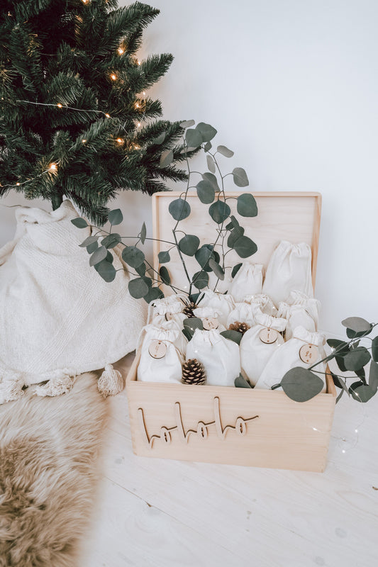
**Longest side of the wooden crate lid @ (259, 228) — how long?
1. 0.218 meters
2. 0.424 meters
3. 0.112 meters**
2

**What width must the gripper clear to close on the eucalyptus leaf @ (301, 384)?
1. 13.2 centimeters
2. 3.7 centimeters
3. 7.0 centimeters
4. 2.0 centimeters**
3

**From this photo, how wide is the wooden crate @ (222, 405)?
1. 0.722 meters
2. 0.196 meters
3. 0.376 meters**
3

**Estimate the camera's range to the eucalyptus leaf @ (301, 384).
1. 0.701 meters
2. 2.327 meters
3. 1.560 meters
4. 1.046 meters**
1

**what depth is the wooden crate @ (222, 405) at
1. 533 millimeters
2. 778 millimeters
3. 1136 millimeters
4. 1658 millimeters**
2

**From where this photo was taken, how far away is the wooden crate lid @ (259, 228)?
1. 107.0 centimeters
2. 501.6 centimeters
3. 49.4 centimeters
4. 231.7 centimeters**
1

